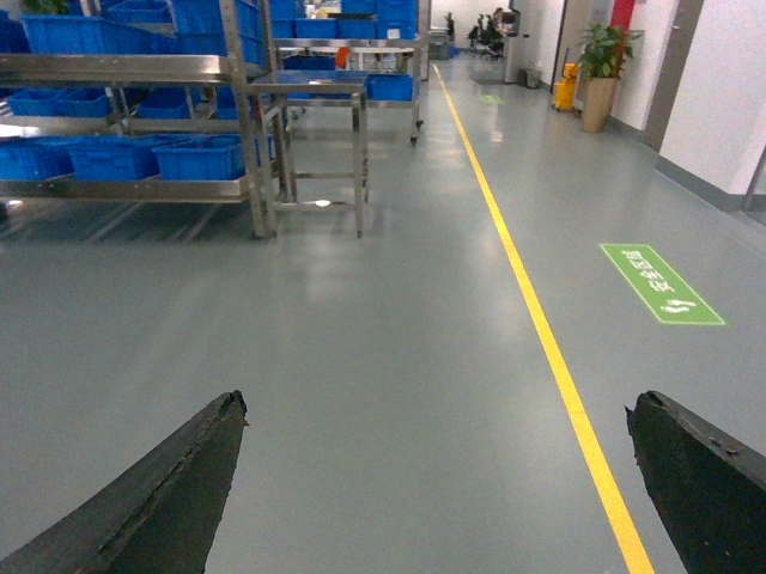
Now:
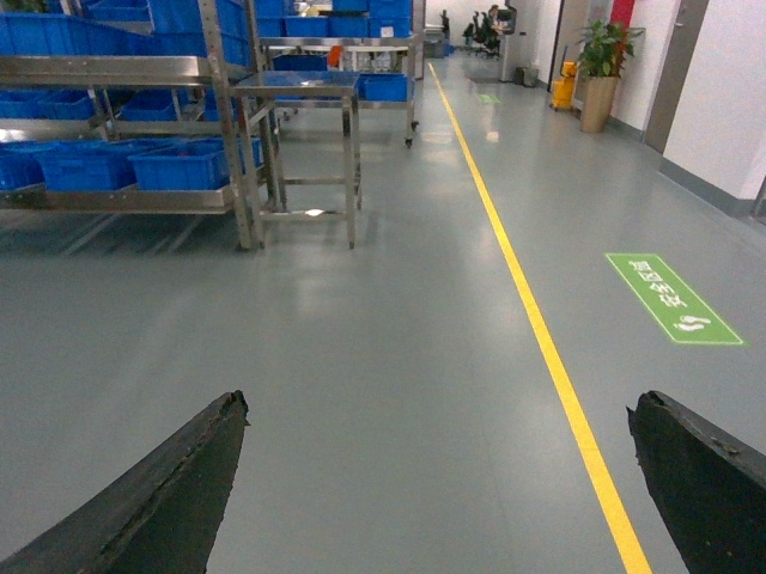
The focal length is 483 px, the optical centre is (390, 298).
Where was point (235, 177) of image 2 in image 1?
[251, 169]
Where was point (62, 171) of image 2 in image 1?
[90, 162]
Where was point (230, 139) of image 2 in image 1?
[247, 133]
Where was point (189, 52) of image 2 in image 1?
[210, 51]
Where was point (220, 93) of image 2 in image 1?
[239, 90]
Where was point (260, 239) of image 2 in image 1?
[273, 228]
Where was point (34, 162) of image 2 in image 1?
[64, 153]
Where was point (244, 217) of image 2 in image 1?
[259, 206]
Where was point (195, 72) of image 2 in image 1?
[216, 70]
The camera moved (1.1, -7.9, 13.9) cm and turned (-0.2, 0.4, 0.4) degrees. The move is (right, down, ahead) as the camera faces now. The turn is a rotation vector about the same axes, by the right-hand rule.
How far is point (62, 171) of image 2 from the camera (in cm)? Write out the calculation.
Match in image 1: (90, 162)
Lens distortion: small
Without the rotation = (90, 162) rotated by (0.2, -0.4, -0.4) degrees = (84, 162)
Parallax in x = 84 - 62 = 22 px
Pixels from centre = 84 - 390 = -306 px
Depth = (focal length · move right - pixels from centre · move ahead) / parallax = (483 · 1.1 - (-306) · 13.9) / 22 = (531.3 - (-4253.4)) / 22 = 4784.7 / 22 = 217.5 cm
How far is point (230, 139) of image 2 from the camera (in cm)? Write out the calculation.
Match in image 1: (247, 133)
Lens distortion: small
Without the rotation = (247, 133) rotated by (0.2, -0.4, -0.4) degrees = (242, 132)
Parallax in x = 242 - 230 = 12 px
Pixels from centre = 242 - 390 = -148 px
Depth = (focal length · move right - pixels from centre · move ahead) / parallax = (483 · 1.1 - (-148) · 13.9) / 12 = (531.3 - (-2057.2)) / 12 = 2588.5 / 12 = 215.7 cm
